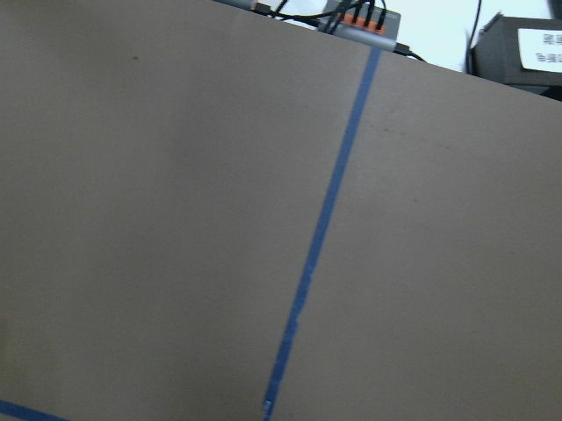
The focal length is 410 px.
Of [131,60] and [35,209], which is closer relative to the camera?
[35,209]

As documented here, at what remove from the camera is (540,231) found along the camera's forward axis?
1.228 ft

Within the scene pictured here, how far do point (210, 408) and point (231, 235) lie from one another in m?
0.144

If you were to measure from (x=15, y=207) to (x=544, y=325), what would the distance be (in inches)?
18.87

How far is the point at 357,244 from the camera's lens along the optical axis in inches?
14.35

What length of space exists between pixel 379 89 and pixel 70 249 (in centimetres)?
31.7

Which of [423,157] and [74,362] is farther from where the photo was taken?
[423,157]

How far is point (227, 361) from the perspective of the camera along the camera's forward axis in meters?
0.342

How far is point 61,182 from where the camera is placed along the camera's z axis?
36.1cm

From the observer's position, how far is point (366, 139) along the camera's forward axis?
0.381 m

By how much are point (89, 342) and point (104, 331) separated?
1.5 centimetres

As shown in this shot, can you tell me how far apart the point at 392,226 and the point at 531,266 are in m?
0.132

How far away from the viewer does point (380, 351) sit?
0.350 metres

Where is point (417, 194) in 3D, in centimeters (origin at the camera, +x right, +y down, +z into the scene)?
(12.5, -1.4, 37.5)

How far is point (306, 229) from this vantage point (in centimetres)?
36.5

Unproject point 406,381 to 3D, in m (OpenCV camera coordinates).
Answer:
(0.106, 0.147, 0.347)

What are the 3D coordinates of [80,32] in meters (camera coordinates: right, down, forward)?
(-0.192, -0.169, 0.385)

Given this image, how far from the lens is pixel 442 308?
0.358 meters

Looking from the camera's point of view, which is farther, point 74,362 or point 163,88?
point 163,88

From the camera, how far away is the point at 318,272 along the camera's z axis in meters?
0.359

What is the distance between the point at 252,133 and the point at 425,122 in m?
0.165
